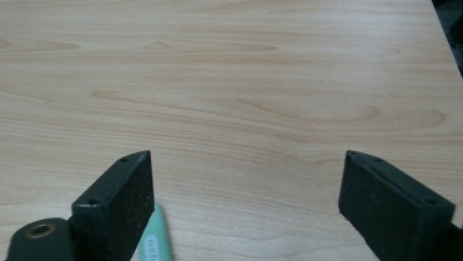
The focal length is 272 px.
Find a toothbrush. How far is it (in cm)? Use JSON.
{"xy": [157, 259], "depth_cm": 14.2}
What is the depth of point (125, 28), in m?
0.25
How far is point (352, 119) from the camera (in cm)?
18.6
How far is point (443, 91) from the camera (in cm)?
19.2
